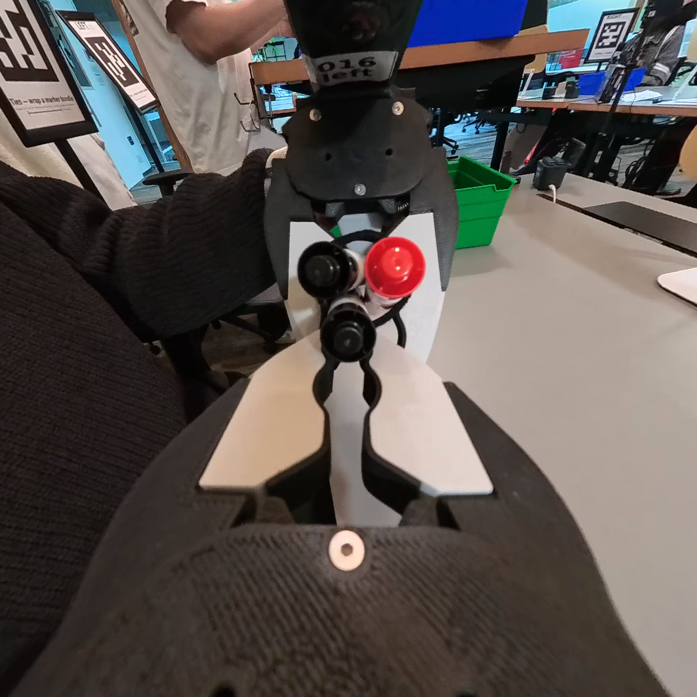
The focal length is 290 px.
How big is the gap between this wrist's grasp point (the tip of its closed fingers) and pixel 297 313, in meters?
0.031

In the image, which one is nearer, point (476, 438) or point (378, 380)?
point (476, 438)

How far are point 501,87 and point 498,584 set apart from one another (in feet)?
3.856

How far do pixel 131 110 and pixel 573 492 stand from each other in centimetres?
185.4

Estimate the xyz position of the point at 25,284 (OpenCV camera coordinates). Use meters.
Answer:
(-0.228, -0.045, 0.206)

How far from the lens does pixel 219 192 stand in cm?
24.4

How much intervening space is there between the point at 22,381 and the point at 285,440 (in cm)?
21.9

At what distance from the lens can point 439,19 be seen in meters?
0.601

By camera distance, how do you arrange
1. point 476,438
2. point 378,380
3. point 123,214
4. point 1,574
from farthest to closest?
point 123,214, point 1,574, point 378,380, point 476,438

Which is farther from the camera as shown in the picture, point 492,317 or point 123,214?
point 492,317

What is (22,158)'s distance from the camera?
79.2 centimetres

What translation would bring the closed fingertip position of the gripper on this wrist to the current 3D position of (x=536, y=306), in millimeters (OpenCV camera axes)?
(245, -48, 235)

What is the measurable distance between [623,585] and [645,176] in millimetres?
2366

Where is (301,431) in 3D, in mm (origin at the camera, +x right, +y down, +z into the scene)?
(-12, 22, 78)

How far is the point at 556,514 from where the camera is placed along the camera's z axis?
2.38 inches

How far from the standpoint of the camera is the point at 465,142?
459.8 centimetres

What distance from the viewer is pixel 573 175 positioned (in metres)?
0.759

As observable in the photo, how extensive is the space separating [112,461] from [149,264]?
0.554 ft

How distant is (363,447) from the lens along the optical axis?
0.250 feet

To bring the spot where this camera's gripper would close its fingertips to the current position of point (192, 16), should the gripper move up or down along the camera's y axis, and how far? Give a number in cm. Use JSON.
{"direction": "up", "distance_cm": 71.0}

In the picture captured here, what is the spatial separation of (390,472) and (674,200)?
3.091 m

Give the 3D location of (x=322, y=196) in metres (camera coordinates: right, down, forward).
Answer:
(-0.013, -0.076, 0.147)

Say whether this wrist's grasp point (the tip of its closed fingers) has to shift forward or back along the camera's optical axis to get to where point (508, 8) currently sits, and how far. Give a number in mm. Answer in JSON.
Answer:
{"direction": "forward", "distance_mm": 427}

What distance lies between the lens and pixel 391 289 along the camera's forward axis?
0.089 metres

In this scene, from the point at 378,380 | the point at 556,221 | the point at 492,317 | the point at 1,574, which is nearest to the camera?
the point at 378,380

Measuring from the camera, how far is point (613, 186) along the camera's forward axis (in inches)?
26.48

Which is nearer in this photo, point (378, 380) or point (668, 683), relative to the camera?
point (378, 380)
